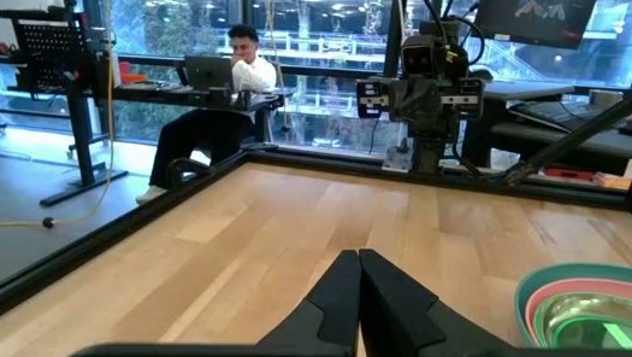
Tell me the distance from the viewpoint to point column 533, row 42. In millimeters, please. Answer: 1070 millimeters
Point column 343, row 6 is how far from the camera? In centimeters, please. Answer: 289 centimeters
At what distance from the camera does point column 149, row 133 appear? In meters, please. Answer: 3.50 meters
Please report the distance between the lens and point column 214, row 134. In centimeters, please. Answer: 249 centimeters
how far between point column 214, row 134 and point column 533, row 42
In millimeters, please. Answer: 1882 millimeters
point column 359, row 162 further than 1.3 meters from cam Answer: no
